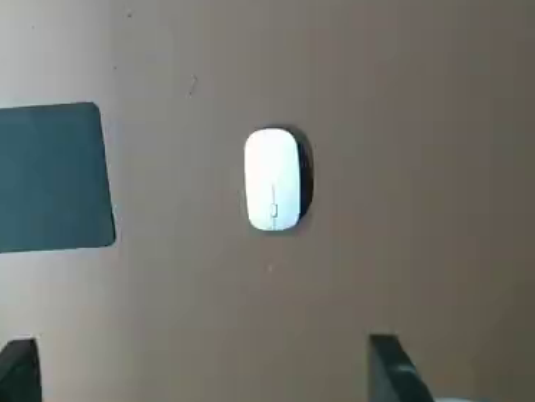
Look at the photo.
the white mouse aperture needed - 6 centimeters
longest extent of the white mouse - 11 centimeters
the white mouse distance from lens - 59 centimeters
